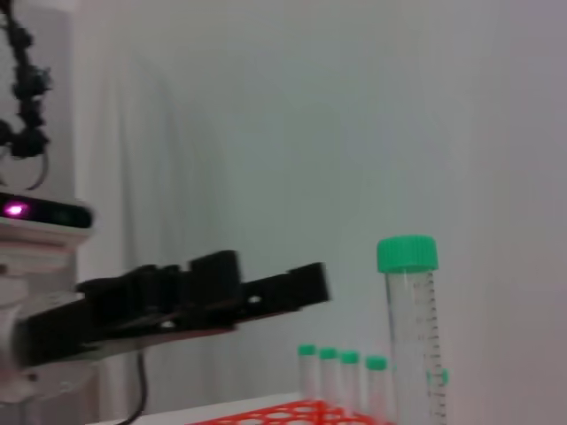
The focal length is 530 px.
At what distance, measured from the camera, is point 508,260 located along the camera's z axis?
0.571 metres

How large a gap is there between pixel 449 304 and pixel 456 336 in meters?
0.037

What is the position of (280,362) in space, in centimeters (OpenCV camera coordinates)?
(-1.6, 25.5, 92.0)

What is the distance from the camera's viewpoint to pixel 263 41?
935 mm

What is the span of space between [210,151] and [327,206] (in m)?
0.348

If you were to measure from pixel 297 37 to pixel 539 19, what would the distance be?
402mm

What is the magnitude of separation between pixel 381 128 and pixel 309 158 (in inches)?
6.03

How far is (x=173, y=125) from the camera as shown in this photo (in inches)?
45.43

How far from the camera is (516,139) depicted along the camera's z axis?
1.892ft

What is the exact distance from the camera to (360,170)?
75.6cm

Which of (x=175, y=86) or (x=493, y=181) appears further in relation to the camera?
(x=175, y=86)

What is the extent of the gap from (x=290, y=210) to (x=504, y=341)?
16.19 inches

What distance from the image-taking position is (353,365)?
1.926ft

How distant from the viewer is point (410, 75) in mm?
690

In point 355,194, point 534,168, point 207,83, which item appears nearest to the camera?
point 534,168

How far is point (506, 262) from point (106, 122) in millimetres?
1136

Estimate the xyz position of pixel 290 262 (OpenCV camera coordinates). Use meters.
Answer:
(0.001, 0.081, 0.888)

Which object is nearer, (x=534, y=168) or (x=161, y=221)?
(x=534, y=168)

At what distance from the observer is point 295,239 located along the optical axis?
876 mm

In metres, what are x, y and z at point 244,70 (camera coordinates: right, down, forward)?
(-0.082, -0.260, 0.975)

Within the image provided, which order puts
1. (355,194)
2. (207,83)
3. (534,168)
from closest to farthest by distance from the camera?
(534,168)
(355,194)
(207,83)

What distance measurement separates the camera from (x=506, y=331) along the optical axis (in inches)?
22.52

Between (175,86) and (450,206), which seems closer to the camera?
(450,206)
